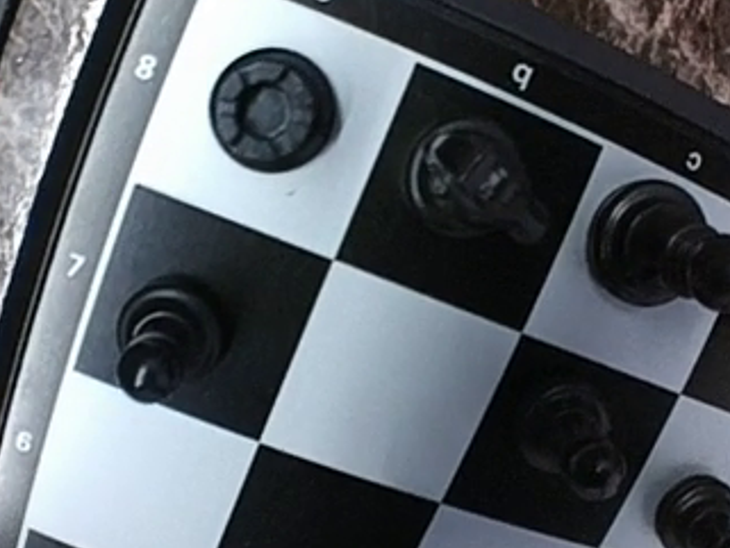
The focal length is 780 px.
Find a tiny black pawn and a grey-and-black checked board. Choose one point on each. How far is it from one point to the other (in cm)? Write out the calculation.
Tiny black pawn: pixel (169, 330), depth ≈ 10.7 cm
Grey-and-black checked board: pixel (153, 542), depth ≈ 12.1 cm
Gap in the image plane ≈ 3.8 cm
Depth gap = 12.1 − 10.7 = 1.4 cm
Distance = √(gap in the image plane² + depth gap²) = √(3.8² + 1.4²) = 4.0 cm
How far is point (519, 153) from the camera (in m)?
0.11
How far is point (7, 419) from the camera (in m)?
0.12
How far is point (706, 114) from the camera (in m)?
0.12
